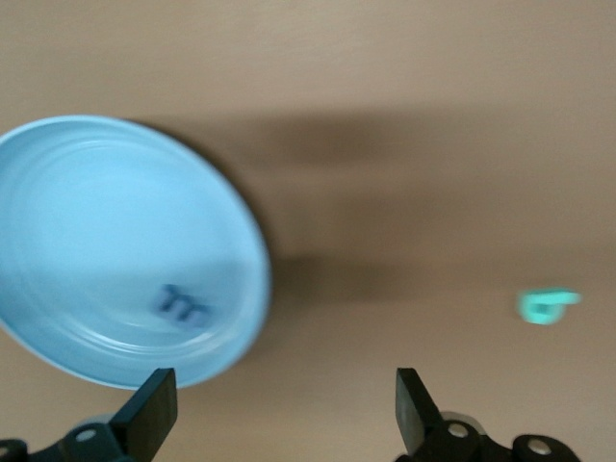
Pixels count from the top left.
- To grab the blue plate at 87,221, do I steer left or right? Return JSON.
- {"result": "left"}
- Please report the distance between the lens and the blue plate at 87,221. In cm, please. Return JSON.
- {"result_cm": 24.8}
- To get the blue plate at 87,221 straight ahead of the gripper, up or down in its camera view? Return JSON.
- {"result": "up"}
